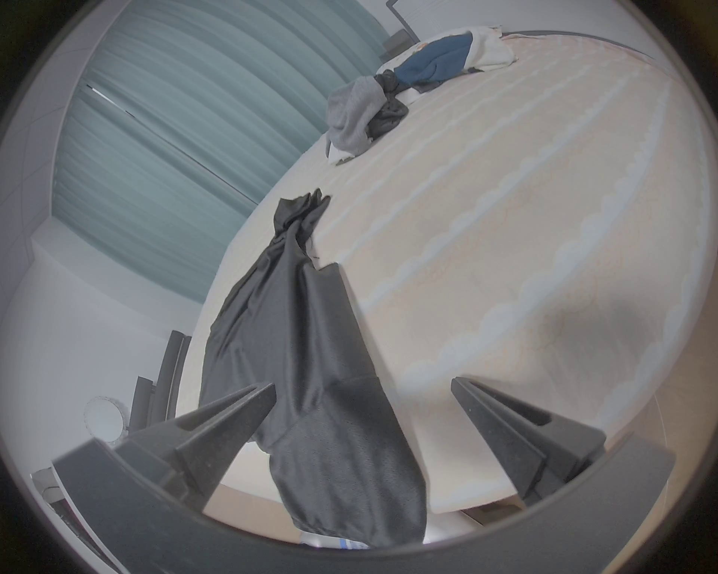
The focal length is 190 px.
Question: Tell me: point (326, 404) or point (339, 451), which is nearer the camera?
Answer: Measured from the camera, the closer of point (326, 404) and point (339, 451) is point (339, 451).

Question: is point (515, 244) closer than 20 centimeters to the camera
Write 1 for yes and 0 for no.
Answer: 1

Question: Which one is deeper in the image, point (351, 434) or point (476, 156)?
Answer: Of point (476, 156) and point (351, 434), the more distant from the viewpoint is point (476, 156).

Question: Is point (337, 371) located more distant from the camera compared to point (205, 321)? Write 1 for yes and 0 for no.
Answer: 0

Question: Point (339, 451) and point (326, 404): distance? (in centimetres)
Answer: The straight-line distance between point (339, 451) and point (326, 404) is 3.3 centimeters.

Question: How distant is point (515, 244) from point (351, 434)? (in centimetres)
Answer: A string stretched from point (351, 434) to point (515, 244) would measure 15.7 centimeters.

